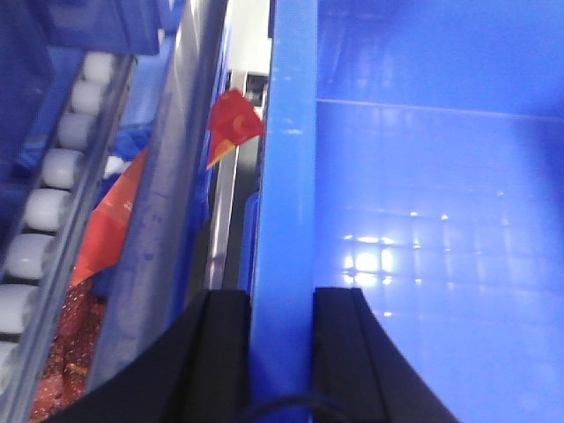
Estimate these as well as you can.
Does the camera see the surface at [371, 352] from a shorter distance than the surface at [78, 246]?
yes

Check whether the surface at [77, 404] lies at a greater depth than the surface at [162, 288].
no

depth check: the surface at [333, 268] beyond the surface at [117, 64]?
no

